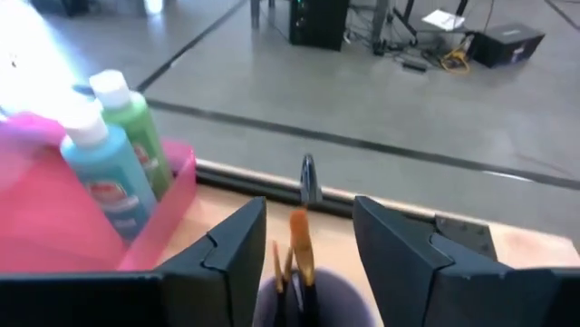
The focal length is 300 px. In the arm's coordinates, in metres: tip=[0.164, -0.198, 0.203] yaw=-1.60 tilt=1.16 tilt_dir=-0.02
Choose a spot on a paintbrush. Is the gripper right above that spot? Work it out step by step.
Paintbrush: pixel (301, 242)
Going straight down, the gripper lands at: (306, 304)
Error right in the picture ≈ -0.004 m
Error up in the picture ≈ 0.022 m
Picture right, in the arm's axes = (cos(yaw), sin(yaw)) = (cos(-1.60), sin(-1.60)) = (-0.029, -1.000)
Picture up, in the arm's axes = (-sin(yaw), cos(yaw)) = (1.000, -0.029)
Move = error right × picture right + error up × picture up = -0.004 × (-0.029, -1.000) + 0.022 × (1.000, -0.029) = (0.022, 0.003) m
Target = tip + move = (0.164, -0.198) + (0.022, 0.003) = (0.186, -0.195) m
Length of the move = √(0.022² + 0.003²) = 0.022 m
Lined up (within 0.02 m)? 0.022 ≥ 0.02, so no
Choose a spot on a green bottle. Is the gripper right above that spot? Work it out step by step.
Green bottle: pixel (125, 113)
Going straight down, the gripper lands at: (306, 304)
Error right in the picture ≈ -0.162 m
Error up in the picture ≈ 0.158 m
Picture right, in the arm's axes = (cos(yaw), sin(yaw)) = (cos(-1.60), sin(-1.60)) = (-0.029, -1.000)
Picture up, in the arm's axes = (-sin(yaw), cos(yaw)) = (1.000, -0.029)
Move = error right × picture right + error up × picture up = -0.162 × (-0.029, -1.000) + 0.158 × (1.000, -0.029) = (0.163, 0.157) m
Target = tip + move = (0.164, -0.198) + (0.163, 0.157) = (0.327, -0.041) m
Length of the move = √(0.163² + 0.157²) = 0.226 m
Lined up (within 0.02 m)? 0.226 ≥ 0.02, so no
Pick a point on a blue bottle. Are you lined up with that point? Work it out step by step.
Blue bottle: pixel (97, 153)
Going straight down, the gripper lands at: (306, 304)
Error right in the picture ≈ -0.165 m
Error up in the picture ≈ 0.106 m
Picture right, in the arm's axes = (cos(yaw), sin(yaw)) = (cos(-1.60), sin(-1.60)) = (-0.029, -1.000)
Picture up, in the arm's axes = (-sin(yaw), cos(yaw)) = (1.000, -0.029)
Move = error right × picture right + error up × picture up = -0.165 × (-0.029, -1.000) + 0.106 × (1.000, -0.029) = (0.111, 0.162) m
Target = tip + move = (0.164, -0.198) + (0.111, 0.162) = (0.275, -0.036) m
Length of the move = √(0.111² + 0.162²) = 0.196 m
Lined up (within 0.02 m)? 0.196 ≥ 0.02, so no
